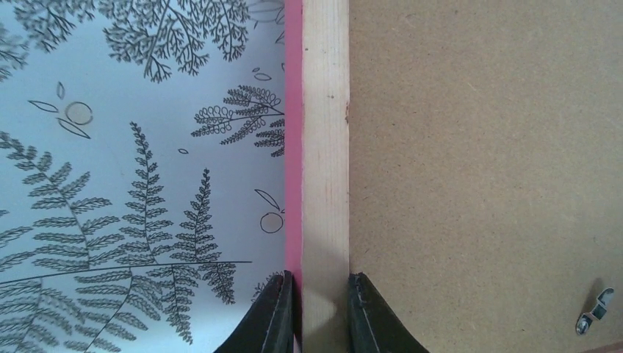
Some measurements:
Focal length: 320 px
What is the Euclidean distance between the spot at x=156, y=87 and the spot at x=456, y=104 in mm?

111

Find the distance between the spot at x=456, y=104 and the camera. Report lengths in mm.

124

Checking: how far is the spot at x=374, y=220 from my camera right now in mm?

113

How far is the spot at x=60, y=309 located from the spot at x=360, y=75 in mm?

125

is the camera less than 60 millimeters away from the spot at x=29, y=315

No

From where this photo was taken, how far away is the spot at x=156, y=87 in mm?

107

How far from the spot at x=29, y=315 is the spot at x=399, y=21 in mm?

157

Camera-to-spot at x=60, y=309 range in mm?

101

